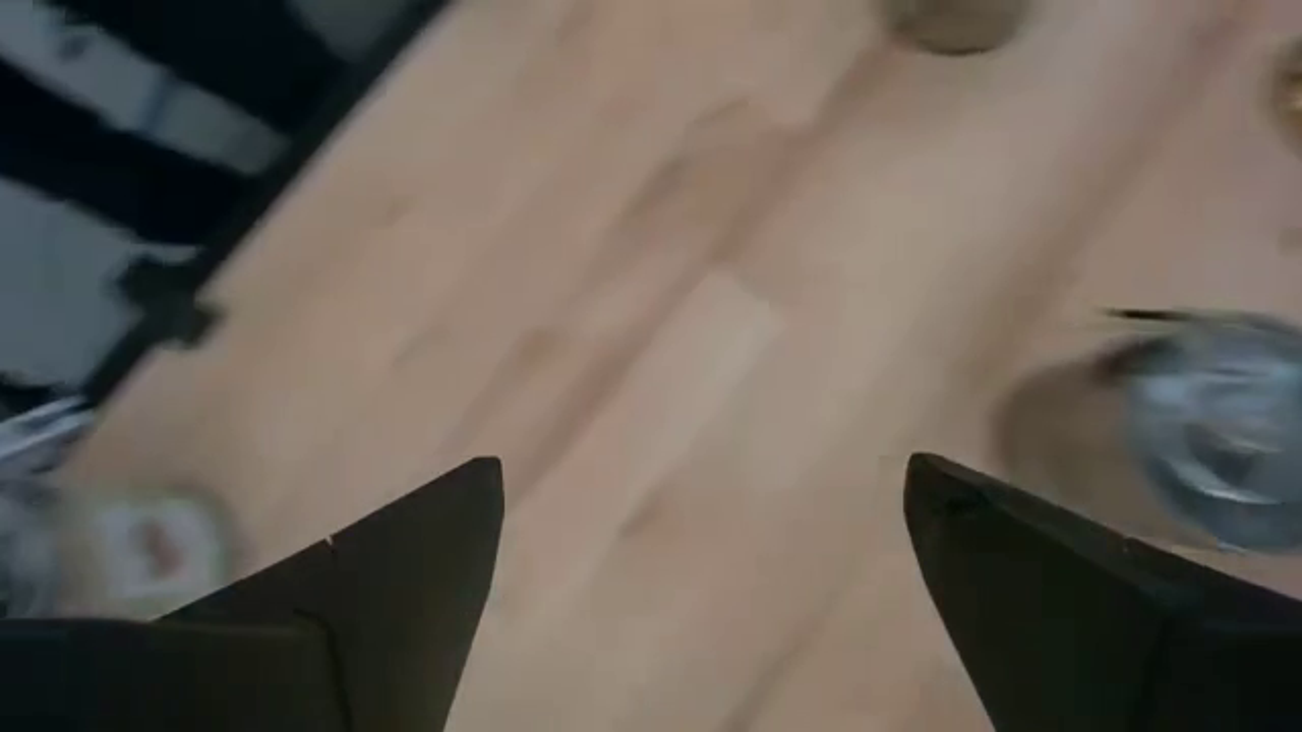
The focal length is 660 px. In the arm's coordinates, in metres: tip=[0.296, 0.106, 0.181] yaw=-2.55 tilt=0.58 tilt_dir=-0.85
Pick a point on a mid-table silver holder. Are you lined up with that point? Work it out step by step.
Mid-table silver holder: at (1203, 425)
Going straight down, the gripper lands at: (705, 502)
Error right in the picture ≈ 0.156 m
Error up in the picture ≈ 0.022 m
Picture right, in the arm's axes = (cos(yaw), sin(yaw)) = (cos(-2.55), sin(-2.55)) = (-0.830, -0.558)
Picture up, in the arm's axes = (-sin(yaw), cos(yaw)) = (0.558, -0.830)
Move = error right × picture right + error up × picture up = 0.156 × (-0.830, -0.558) + 0.022 × (0.558, -0.830) = (-0.117, -0.105) m
New position = tip + move = (0.296, 0.106) + (-0.117, -0.105) = (0.179, 0.001) m
Distance to move = √((-0.117)² + (-0.105)²) = 0.157 m
Lined up (within 0.02 m)? 0.157 ≥ 0.02, so no
